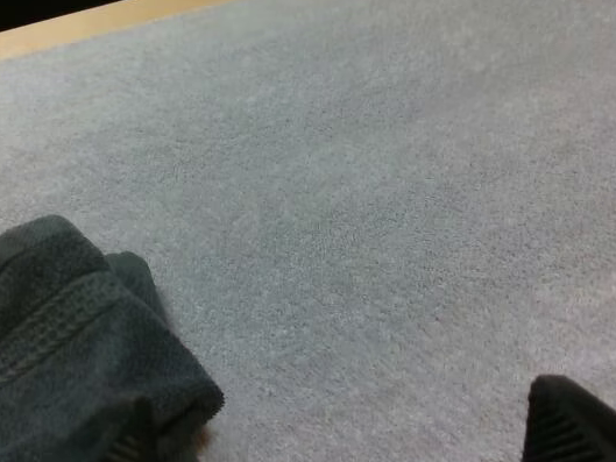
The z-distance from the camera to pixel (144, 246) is 45.3 cm.
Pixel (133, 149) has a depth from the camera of 52.6 cm.
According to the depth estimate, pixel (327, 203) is 46.5 cm from the camera.
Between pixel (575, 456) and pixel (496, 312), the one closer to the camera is pixel (575, 456).
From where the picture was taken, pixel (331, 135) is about 51.5 cm away.
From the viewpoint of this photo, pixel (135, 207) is 48.1 cm away.
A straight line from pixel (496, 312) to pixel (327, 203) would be 13.4 cm long.
